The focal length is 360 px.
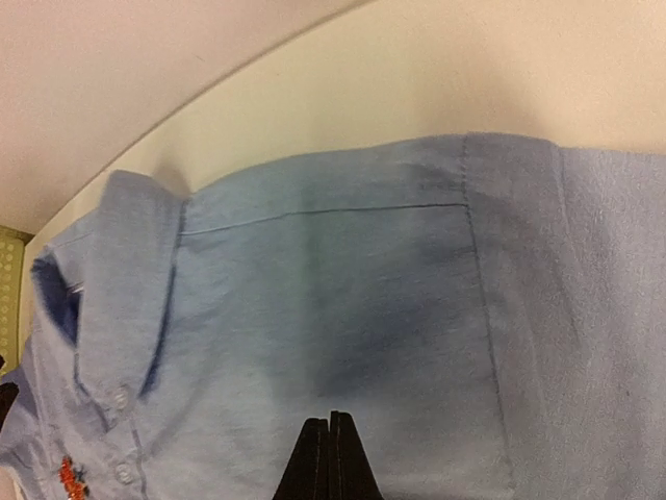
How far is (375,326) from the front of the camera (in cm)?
11.1

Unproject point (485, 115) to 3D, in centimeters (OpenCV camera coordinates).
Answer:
(5.0, -4.3, 10.0)

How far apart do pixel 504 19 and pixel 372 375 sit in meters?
0.134

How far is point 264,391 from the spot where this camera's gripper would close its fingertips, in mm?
39

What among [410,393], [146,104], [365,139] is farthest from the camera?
[146,104]

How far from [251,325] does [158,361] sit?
0.202 ft

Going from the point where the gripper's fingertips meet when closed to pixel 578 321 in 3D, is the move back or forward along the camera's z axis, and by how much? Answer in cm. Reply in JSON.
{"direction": "back", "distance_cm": 1.8}

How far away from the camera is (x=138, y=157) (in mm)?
211

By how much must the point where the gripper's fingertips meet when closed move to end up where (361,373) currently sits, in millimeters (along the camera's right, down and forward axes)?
(12, -13, 15)

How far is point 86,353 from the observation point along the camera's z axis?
15.0cm

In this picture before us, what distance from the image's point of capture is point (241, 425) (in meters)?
0.127

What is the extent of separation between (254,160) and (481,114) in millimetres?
94

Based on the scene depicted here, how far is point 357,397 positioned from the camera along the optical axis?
107 millimetres

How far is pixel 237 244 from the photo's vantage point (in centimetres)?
15.0

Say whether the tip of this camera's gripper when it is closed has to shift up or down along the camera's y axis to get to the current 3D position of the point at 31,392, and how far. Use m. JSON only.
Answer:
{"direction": "down", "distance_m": 0.078}

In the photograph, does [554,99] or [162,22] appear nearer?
[554,99]

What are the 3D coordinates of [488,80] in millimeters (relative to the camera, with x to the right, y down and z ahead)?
(54, -56, 101)

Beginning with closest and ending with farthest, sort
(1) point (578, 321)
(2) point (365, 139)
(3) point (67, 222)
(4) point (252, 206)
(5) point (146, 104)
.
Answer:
(1) point (578, 321), (2) point (365, 139), (4) point (252, 206), (5) point (146, 104), (3) point (67, 222)

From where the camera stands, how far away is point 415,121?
11.2 cm

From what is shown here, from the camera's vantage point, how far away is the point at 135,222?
160 mm

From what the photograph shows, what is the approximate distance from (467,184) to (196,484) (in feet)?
0.560

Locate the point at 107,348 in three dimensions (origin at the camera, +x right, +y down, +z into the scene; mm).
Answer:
(-110, 49, 154)

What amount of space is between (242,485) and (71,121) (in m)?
0.279

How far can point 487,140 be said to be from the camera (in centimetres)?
9.9

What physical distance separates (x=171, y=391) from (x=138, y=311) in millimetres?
41

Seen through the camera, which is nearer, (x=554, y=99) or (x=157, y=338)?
(x=554, y=99)
